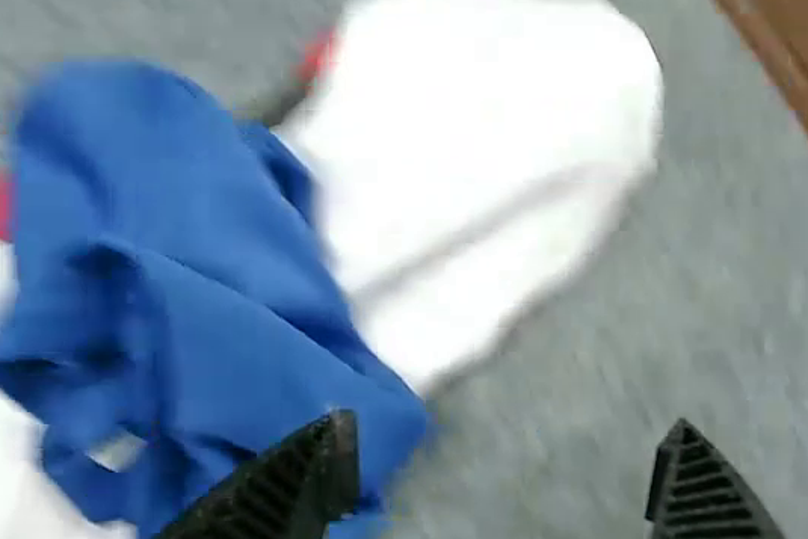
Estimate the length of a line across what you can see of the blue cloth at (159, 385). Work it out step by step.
Actual size ≈ 16.2 cm
Opposite edges: (83, 511), (298, 161)
Size in the image = √((298 - 83)² + (511 - 161)²) = 411 px
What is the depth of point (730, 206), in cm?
33.9
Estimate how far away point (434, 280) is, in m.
0.31
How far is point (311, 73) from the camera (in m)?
0.32
